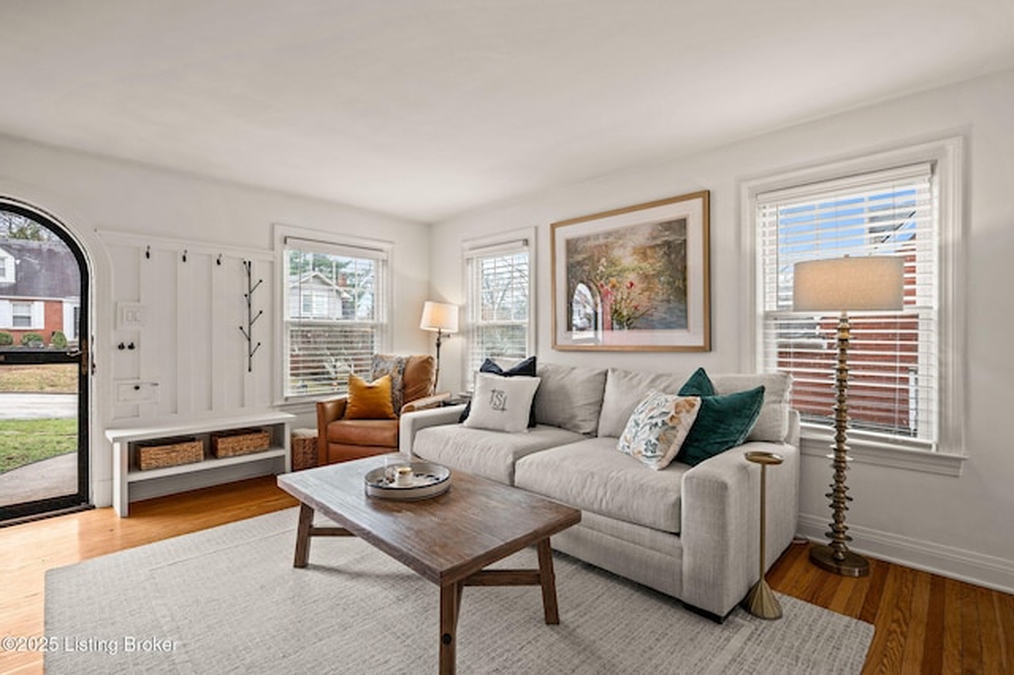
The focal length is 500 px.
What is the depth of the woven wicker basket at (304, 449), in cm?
402.7
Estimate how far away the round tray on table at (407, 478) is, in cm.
213.7
